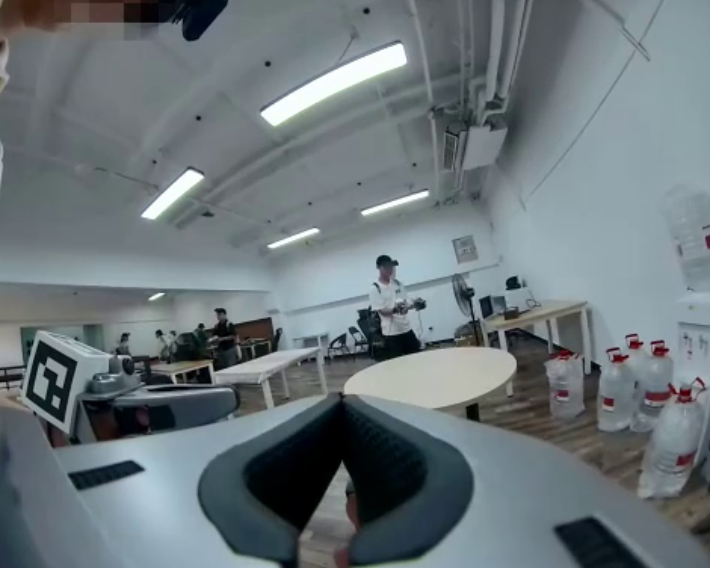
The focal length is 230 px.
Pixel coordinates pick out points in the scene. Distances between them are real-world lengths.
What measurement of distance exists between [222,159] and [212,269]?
9.313 feet

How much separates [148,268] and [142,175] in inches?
69.03

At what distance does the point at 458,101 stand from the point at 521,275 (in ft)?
10.801

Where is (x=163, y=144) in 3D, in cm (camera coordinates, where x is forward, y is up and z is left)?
(229.2, 201.7, 272.0)

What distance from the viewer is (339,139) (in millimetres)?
2912

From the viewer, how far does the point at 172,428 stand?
0.128m

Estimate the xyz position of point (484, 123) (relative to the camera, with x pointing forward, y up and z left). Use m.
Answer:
(2.361, 2.071, -1.707)

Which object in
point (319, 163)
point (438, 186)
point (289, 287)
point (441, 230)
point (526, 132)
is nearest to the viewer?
point (526, 132)

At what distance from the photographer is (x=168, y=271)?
148.81 inches

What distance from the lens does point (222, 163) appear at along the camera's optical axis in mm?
3098

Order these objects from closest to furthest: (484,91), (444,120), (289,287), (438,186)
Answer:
(484,91), (444,120), (438,186), (289,287)

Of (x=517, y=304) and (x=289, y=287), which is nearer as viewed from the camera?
(x=517, y=304)

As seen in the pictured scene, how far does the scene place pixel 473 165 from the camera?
3.351 meters

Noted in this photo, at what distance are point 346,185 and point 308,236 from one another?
2.319 meters

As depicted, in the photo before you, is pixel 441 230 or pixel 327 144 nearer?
pixel 327 144

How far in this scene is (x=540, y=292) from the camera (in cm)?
323.8

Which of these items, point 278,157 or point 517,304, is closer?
point 517,304

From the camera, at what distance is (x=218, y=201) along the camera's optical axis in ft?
12.155

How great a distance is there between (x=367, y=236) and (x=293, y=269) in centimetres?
250.6

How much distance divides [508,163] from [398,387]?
3.984 meters

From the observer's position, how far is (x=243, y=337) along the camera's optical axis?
6.800 meters

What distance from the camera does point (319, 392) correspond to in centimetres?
377.9

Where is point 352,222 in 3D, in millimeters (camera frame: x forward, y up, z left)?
(5910, 1633, 52)
